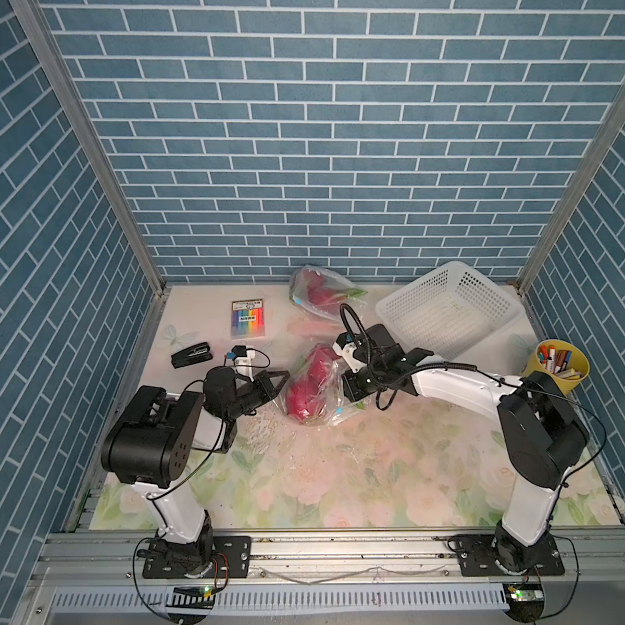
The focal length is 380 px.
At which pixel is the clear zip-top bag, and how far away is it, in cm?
(315, 393), 82.3 cm
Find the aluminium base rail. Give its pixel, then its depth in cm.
(304, 579), 73.3 cm
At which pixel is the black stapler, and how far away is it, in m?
(199, 353), 1.043 m
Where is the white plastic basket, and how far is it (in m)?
(449, 309), 1.171 m
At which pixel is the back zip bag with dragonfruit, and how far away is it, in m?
(316, 289), 1.070 m
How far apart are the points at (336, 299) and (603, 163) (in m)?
0.729
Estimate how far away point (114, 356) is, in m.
1.024
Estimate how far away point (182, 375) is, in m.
1.021
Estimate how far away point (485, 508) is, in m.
0.820
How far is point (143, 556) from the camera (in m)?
0.732
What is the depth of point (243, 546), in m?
0.760
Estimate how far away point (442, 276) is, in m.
1.149
